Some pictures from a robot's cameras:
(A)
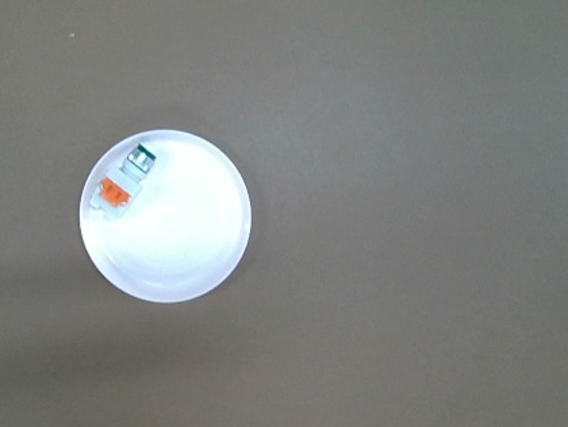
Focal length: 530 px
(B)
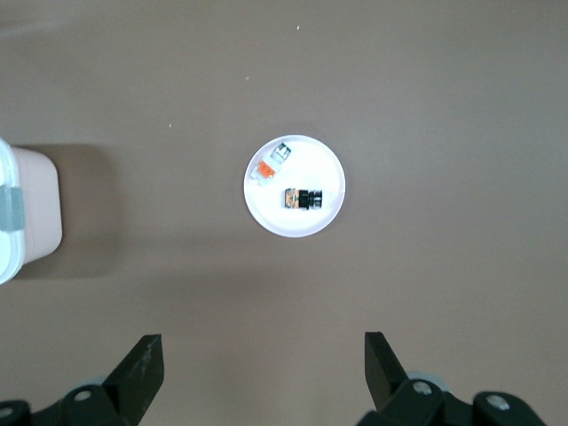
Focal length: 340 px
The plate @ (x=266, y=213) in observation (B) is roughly 7 inches across.
